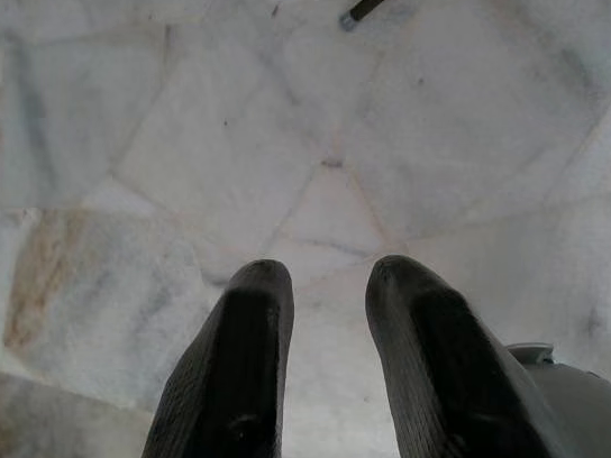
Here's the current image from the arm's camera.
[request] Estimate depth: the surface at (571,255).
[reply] 63.2 cm
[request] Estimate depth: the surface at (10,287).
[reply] 82.8 cm
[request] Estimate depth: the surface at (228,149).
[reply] 75.6 cm
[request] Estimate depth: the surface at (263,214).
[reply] 72.4 cm
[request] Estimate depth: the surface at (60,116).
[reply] 84.7 cm
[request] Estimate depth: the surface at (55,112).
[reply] 84.9 cm
